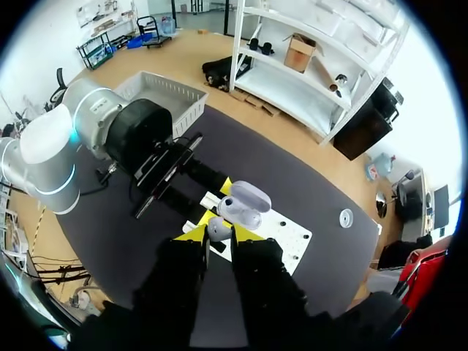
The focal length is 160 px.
The physical width of the lid at [243, 190] comes out to 2.1 cm.
Looking through the camera, the box at [301, 49] is about 70.6 cm away.
Looking through the camera, the lid at [243, 190] is about 15.5 cm away.
